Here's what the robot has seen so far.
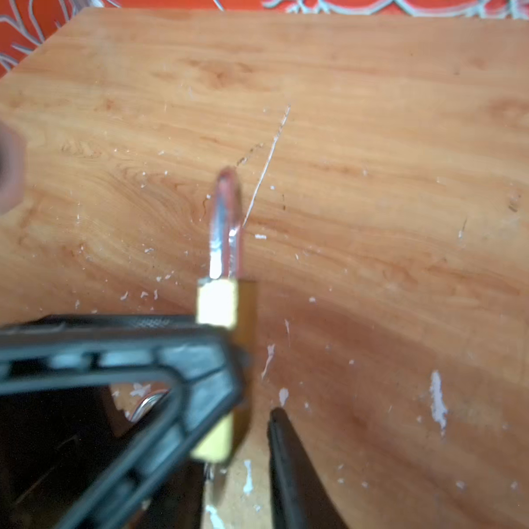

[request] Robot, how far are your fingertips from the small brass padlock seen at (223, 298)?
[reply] about 46mm
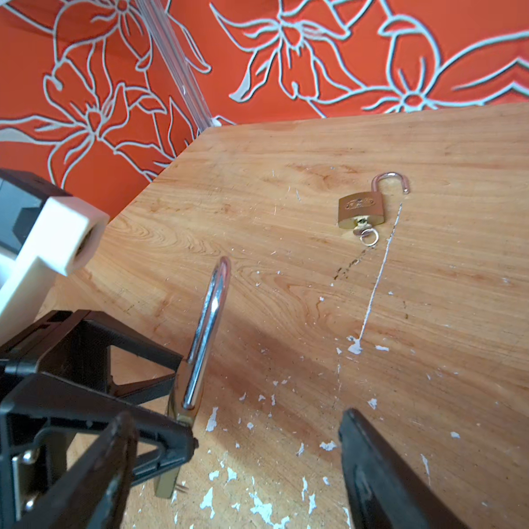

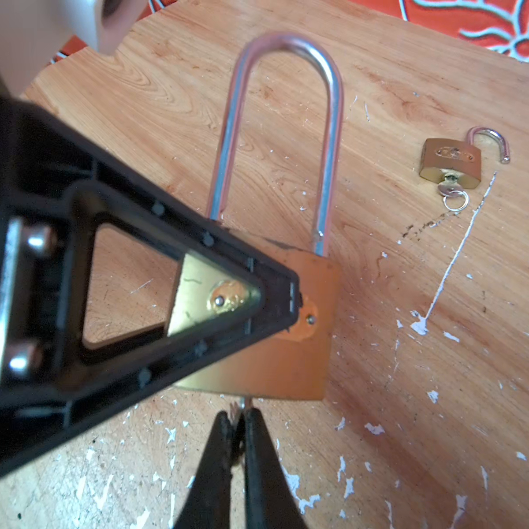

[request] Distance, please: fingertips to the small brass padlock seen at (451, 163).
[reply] about 291mm
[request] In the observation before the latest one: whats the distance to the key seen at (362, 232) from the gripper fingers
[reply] about 279mm
